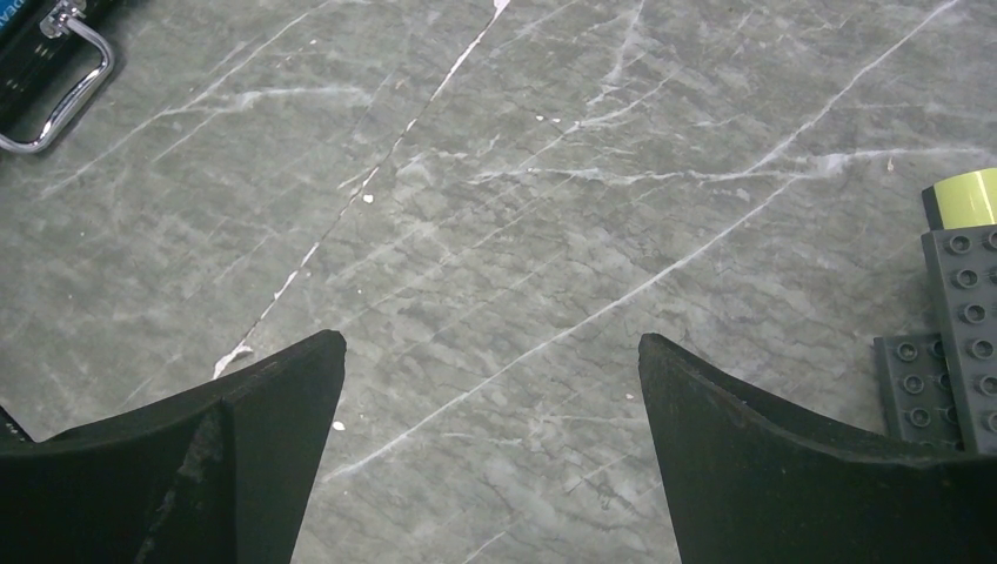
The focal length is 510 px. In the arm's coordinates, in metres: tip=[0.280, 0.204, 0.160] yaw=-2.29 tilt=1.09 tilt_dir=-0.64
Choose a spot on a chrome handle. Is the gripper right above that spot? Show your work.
Chrome handle: pixel (64, 24)
Going straight down, the gripper lands at: (534, 367)
Gap right in the image ≈ -0.320 m
Gap up in the image ≈ 0.232 m
Image right, in the arm's axes = (cos(yaw), sin(yaw)) = (cos(-2.29), sin(-2.29)) = (-0.659, -0.752)
Image up, in the arm's axes = (-sin(yaw), cos(yaw)) = (0.752, -0.659)
Move = gap right × image right + gap up × image up = -0.320 × (-0.659, -0.752) + 0.232 × (0.752, -0.659) = (0.385, 0.088) m
Goal = tip + move = (0.280, 0.204) + (0.385, 0.088) = (0.665, 0.292) m
Distance to move = √(0.385² + 0.088²) = 0.395 m
Lined up (within 0.02 m)? 0.395 ≥ 0.02, so no
